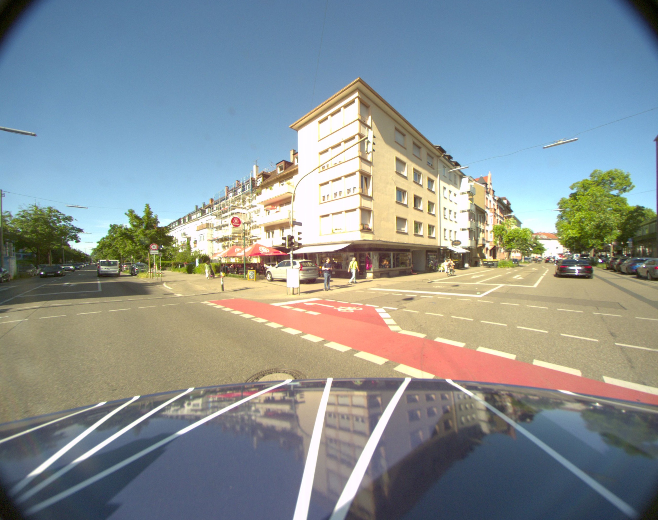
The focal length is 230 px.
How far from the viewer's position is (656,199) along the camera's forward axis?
2806 cm

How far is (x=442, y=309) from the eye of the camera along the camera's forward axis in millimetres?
7808

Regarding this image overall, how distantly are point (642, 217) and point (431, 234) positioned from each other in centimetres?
2812

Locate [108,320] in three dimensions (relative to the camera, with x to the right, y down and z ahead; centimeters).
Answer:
(-650, 169, 678)

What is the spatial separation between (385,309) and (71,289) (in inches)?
773

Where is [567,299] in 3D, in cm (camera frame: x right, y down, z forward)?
(937, 148, 912)

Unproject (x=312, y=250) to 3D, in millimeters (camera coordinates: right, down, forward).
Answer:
(-1446, -993, 18770)

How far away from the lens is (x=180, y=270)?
3181 centimetres

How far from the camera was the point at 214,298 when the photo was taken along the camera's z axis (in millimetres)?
11433

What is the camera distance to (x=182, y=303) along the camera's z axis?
988 cm

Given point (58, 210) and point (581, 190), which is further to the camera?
point (581, 190)

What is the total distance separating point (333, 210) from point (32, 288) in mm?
21331

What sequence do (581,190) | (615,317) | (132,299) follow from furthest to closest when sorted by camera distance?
(581,190) > (132,299) > (615,317)

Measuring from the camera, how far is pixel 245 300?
1039 centimetres

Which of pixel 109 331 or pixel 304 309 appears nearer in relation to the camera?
pixel 109 331

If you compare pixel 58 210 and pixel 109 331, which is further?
pixel 58 210

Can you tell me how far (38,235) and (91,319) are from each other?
45.0m

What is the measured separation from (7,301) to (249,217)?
24.3 m

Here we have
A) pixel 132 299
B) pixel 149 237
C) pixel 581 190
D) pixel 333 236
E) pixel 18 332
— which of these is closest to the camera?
pixel 18 332

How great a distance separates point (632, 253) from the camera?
1823 inches

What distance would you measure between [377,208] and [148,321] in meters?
16.5

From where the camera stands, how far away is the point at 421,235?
25.0 m

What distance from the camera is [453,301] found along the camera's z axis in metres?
9.06
